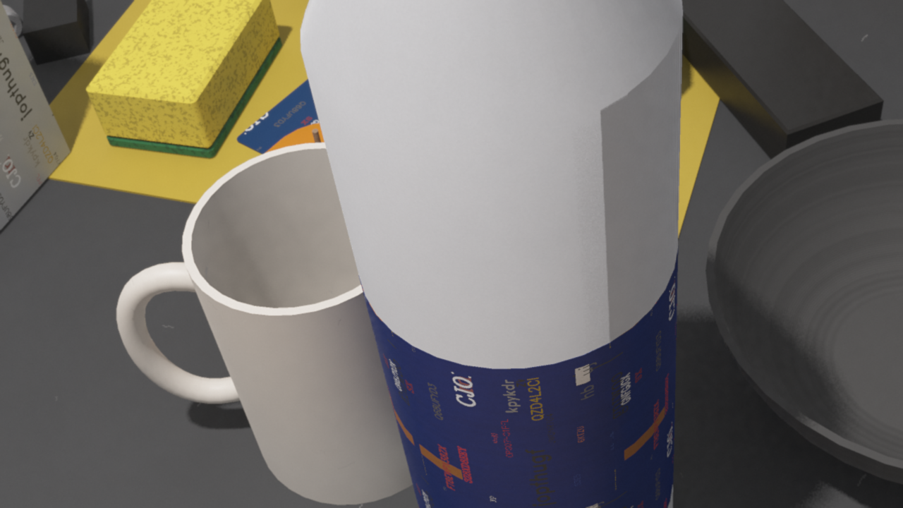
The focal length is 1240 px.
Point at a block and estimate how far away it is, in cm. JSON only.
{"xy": [774, 71], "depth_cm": 57.3}
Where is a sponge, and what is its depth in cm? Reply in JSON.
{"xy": [185, 74], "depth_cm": 60.4}
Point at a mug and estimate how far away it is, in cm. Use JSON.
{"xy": [284, 353], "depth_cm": 40.6}
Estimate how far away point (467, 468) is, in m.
0.35
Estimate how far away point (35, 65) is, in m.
0.69
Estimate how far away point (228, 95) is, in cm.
62.1
